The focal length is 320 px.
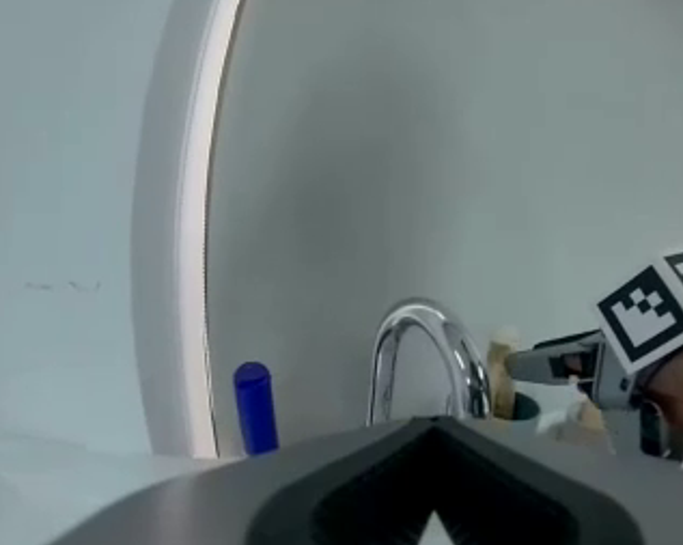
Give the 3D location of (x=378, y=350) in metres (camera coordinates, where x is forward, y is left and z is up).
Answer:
(0.273, -0.030, -0.066)

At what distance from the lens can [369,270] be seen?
1.626 ft

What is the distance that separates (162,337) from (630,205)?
88.7 cm

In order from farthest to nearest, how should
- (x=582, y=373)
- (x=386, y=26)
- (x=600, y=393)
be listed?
(x=386, y=26), (x=582, y=373), (x=600, y=393)

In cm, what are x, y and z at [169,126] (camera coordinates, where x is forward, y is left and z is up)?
(36.9, 21.3, 17.1)

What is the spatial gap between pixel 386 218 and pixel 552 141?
0.359m

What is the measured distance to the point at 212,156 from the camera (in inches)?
18.13

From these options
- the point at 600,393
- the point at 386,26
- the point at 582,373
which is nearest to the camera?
the point at 600,393

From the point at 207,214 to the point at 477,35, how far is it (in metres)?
0.536

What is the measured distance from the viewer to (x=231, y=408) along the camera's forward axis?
501 millimetres

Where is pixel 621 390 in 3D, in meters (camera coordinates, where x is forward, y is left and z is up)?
(0.171, -0.196, -0.090)

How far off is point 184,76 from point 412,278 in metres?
0.426

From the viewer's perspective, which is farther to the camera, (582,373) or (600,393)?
(582,373)

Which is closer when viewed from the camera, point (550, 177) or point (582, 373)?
point (582, 373)

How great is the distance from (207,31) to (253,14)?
9.1 cm

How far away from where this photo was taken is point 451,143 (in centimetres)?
48.1

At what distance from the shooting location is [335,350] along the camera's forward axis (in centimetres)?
50.6

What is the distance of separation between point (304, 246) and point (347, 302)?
0.106m

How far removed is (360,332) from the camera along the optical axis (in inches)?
19.90

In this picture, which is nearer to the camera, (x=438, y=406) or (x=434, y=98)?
(x=434, y=98)

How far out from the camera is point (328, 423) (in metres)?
0.516

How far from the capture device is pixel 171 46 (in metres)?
0.325

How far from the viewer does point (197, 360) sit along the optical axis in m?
0.483
